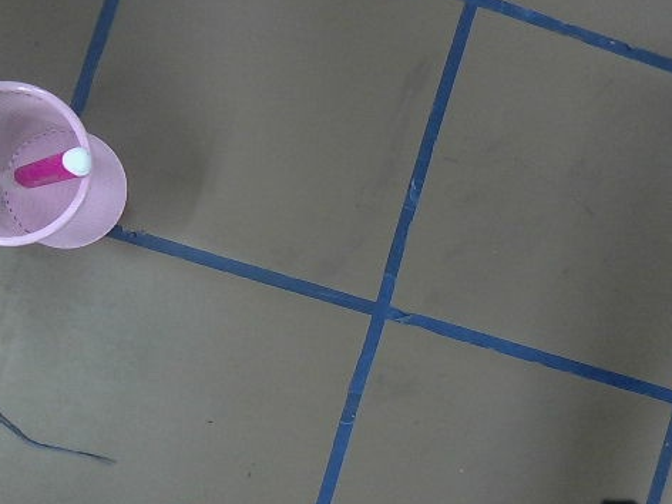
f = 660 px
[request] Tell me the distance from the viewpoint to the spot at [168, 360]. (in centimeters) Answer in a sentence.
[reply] From the lens, the spot at [168, 360] is about 46.3 centimeters away.
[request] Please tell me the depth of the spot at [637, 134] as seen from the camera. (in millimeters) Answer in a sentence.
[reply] The depth of the spot at [637, 134] is 493 millimeters.
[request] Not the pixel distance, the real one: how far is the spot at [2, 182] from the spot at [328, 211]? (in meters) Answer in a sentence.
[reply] Between the spot at [2, 182] and the spot at [328, 211], the distance is 0.215 meters.
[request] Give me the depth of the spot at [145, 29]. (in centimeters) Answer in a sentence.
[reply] Measured from the camera, the spot at [145, 29] is 47.3 centimeters away.
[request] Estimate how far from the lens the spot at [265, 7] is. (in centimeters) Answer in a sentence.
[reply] Measured from the camera, the spot at [265, 7] is 47.9 centimeters away.
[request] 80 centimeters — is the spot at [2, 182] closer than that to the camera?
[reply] yes
